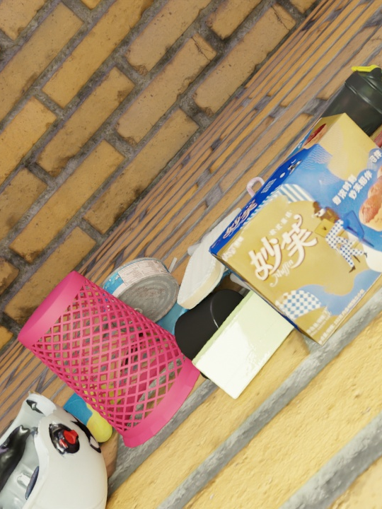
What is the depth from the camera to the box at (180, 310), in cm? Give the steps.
Edge pixels: (226, 269), (169, 332)
Physical span across the line of sight ≈ 15.2 cm
Span in the image = √((226 - 169)² + (332 - 269)²) = 85 px
Focal length ≈ 650 px
Depth = focal length × physical span / span in the image = 650 × 15.2 / 85 = 116.2 cm
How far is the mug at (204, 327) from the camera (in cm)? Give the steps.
Edge pixels: (233, 290), (182, 353)
Physical span across the line of sight ≈ 11.1 cm
Span in the image = √((233 - 182)² + (353 - 290)²) = 81 px
Depth = focal length × physical span / span in the image = 650 × 11.1 / 81 = 89.1 cm
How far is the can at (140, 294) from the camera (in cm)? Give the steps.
Edge pixels: (118, 267), (175, 304)
Physical span across the line of sight ≈ 11.1 cm
Span in the image = √((175 - 118)² + (304 - 267)²) = 68 px
Depth = focal length × physical span / span in the image = 650 × 11.1 / 68 = 106.1 cm
